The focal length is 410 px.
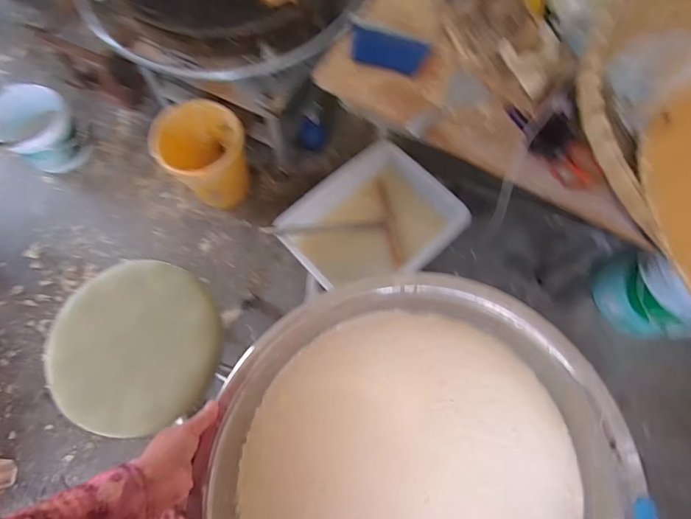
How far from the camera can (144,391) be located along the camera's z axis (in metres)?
0.764

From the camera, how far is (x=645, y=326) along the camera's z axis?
1147 mm

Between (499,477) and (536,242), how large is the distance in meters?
0.911

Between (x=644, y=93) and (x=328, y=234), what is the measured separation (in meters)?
0.606

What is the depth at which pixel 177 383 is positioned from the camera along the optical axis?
768 millimetres

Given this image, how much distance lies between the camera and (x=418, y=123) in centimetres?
82.7

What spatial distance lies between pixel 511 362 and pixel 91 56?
1.385 m

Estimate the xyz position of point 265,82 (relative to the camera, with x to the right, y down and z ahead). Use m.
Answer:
(-0.195, -0.431, 1.009)

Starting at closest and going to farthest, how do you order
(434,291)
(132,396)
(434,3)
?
1. (434,291)
2. (132,396)
3. (434,3)

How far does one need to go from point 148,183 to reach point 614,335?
5.002 feet

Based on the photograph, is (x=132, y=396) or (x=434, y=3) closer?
(x=132, y=396)

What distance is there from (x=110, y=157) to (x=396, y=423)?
1270 millimetres

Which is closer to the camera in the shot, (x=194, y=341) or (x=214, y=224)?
(x=194, y=341)

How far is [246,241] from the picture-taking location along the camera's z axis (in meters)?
1.319

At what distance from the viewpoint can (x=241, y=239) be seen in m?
1.320

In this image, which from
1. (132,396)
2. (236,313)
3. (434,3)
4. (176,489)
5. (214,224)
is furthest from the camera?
(214,224)

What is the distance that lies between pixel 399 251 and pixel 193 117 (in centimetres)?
74.2

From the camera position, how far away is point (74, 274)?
1.297m

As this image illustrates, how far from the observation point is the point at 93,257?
51.38 inches

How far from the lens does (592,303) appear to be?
125.8 centimetres

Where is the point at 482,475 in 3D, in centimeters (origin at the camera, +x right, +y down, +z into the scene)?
(19.6, 30.9, 59.4)

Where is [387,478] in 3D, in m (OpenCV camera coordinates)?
(0.059, 0.312, 0.590)

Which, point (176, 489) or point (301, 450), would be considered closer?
point (176, 489)
